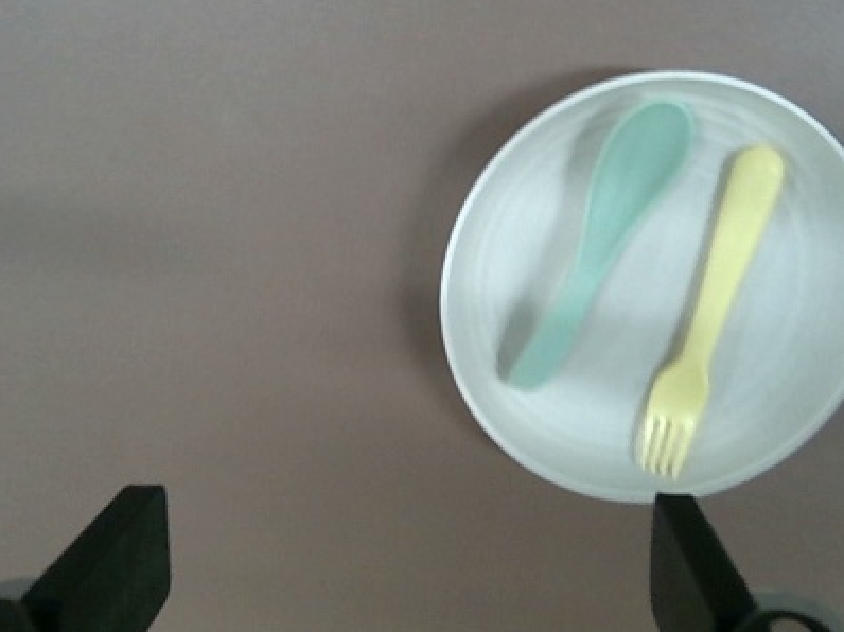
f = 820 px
If you had to point to where the plate located at (817, 344) isn't, would you point left or right of centre? left
Would lifting the plate located at (817, 344) straight up in the picture leave it on the right side of the image? yes
